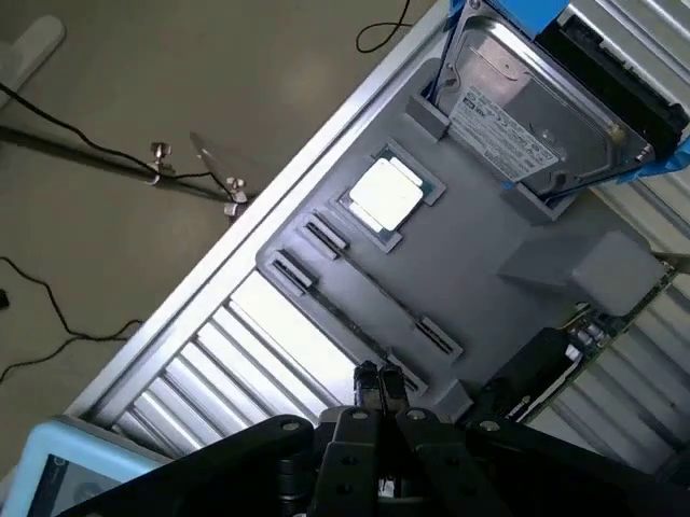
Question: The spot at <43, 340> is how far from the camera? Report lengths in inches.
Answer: It's roughly 49.7 inches from the lens.

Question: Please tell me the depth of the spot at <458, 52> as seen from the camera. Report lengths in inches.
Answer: It's roughly 7.9 inches from the lens.

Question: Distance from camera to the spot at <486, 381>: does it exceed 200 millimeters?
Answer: Yes

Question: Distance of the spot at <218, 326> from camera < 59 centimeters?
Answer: Yes

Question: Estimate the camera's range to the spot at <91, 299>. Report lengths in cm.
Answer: Estimated at 124.8 centimeters.

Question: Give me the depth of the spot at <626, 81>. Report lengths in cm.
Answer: It's roughly 16.1 centimeters from the lens.

